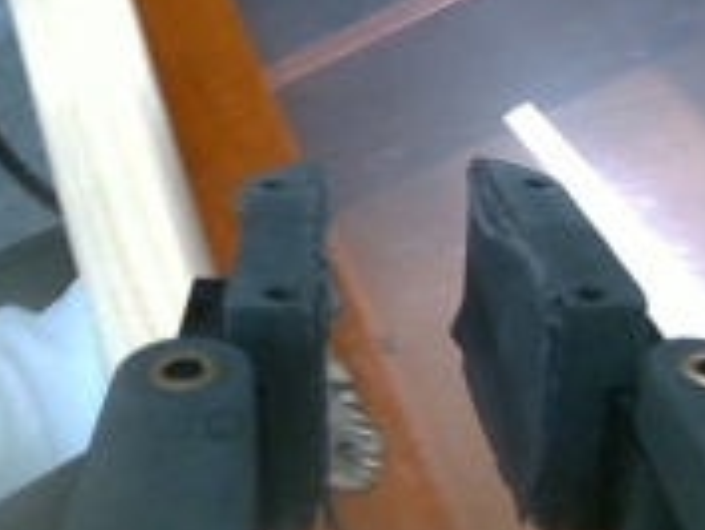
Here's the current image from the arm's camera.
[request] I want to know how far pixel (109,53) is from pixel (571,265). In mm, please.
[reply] Just about 246 millimeters.
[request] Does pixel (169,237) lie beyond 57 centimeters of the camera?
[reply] No
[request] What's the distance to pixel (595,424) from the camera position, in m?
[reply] 0.081 meters or so.
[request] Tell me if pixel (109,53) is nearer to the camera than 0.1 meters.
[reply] No
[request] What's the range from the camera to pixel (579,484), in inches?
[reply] Pixel (579,484) sits about 3.3 inches away.
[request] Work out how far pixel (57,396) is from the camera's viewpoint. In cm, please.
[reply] 31.2 centimeters, roughly.
